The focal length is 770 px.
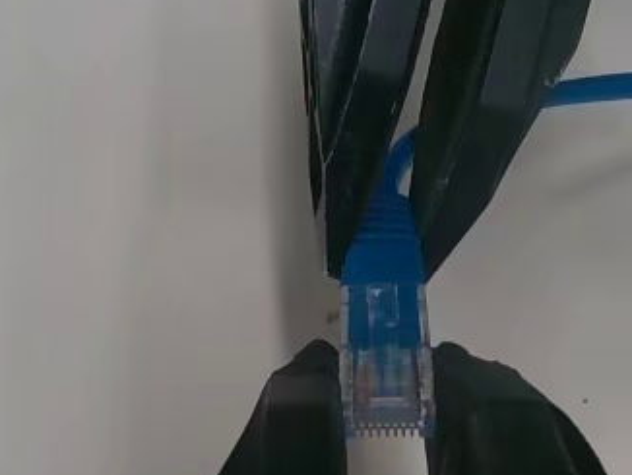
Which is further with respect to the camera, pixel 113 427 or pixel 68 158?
pixel 68 158

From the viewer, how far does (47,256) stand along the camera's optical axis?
0.611 feet

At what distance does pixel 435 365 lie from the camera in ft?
0.294

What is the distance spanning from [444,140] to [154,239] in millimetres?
102

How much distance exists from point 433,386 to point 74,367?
0.106 m

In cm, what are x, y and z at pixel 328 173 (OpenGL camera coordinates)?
(0.2, 0.8, -9.9)

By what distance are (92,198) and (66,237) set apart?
0.012 m

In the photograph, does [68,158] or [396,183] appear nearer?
[396,183]

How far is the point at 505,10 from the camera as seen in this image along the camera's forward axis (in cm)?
9.5

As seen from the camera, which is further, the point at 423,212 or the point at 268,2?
the point at 268,2

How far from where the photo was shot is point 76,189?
197 mm

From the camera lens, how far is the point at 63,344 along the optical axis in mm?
172

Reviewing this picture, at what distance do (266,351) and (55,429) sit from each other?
48mm

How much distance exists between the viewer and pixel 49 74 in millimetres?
222

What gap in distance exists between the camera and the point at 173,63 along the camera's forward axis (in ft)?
0.717

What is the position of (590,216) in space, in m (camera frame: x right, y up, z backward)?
(0.061, 0.005, -0.172)

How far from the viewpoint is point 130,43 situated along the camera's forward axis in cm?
22.5
